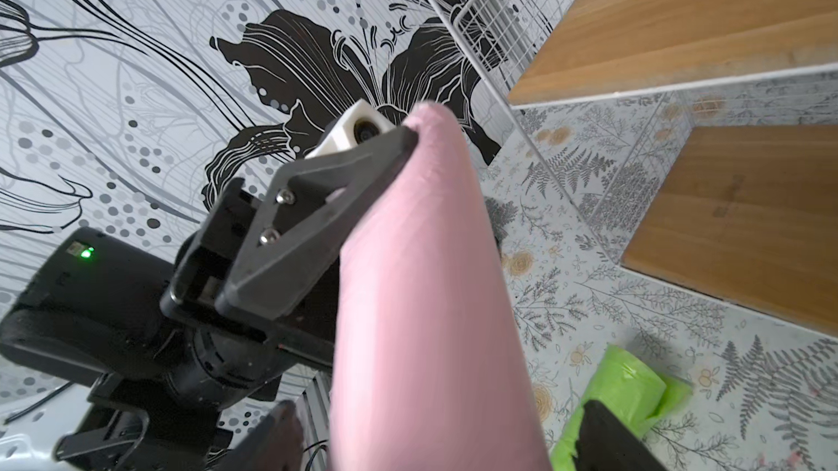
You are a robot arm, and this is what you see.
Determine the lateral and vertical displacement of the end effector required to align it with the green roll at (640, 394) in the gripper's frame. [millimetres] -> right: 166 mm, then down: 178 mm
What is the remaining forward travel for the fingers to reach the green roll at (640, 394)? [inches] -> 5.9 in
